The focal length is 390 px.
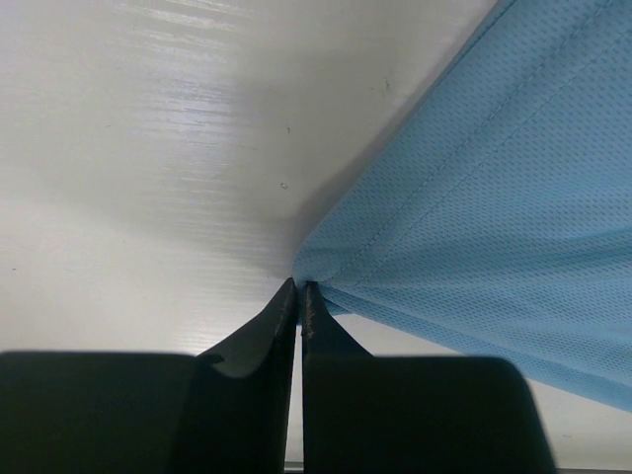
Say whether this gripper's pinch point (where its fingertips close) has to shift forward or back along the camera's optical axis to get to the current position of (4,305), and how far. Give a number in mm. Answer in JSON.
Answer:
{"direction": "forward", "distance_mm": 21}

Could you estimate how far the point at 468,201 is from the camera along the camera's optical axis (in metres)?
0.123

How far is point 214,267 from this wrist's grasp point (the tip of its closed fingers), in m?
0.035

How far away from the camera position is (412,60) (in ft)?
0.319

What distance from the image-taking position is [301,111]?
10.7 centimetres

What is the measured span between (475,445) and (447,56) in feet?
0.305

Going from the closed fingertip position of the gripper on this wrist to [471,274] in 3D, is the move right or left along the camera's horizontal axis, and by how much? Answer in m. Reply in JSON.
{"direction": "right", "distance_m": 0.063}

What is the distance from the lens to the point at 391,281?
14.6 cm

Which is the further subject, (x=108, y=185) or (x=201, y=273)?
(x=201, y=273)

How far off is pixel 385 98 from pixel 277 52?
31mm

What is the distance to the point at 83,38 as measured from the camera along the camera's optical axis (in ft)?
0.305

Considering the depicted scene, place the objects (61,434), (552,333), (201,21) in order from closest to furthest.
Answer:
(61,434) → (201,21) → (552,333)

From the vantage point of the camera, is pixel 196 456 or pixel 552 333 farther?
pixel 552 333

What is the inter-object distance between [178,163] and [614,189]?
0.435 ft

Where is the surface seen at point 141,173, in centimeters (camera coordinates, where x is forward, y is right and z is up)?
(12.1, -5.5, 2.1)

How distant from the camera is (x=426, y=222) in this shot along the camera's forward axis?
129mm

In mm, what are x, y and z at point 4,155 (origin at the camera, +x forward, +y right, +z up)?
(116, -94, 26)

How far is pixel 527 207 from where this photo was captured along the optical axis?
12.2cm

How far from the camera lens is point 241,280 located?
0.160m

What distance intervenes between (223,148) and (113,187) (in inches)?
1.60

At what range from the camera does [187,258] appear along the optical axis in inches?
5.88

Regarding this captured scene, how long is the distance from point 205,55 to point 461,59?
64mm

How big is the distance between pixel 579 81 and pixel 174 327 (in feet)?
0.590

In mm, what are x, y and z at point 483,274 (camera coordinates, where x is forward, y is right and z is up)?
(140, 61, -12)

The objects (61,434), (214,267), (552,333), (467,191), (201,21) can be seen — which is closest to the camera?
(61,434)

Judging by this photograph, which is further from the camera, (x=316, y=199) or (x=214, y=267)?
(x=214, y=267)

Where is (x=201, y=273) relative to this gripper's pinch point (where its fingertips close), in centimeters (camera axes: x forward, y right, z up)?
(0.6, -4.0, 0.4)
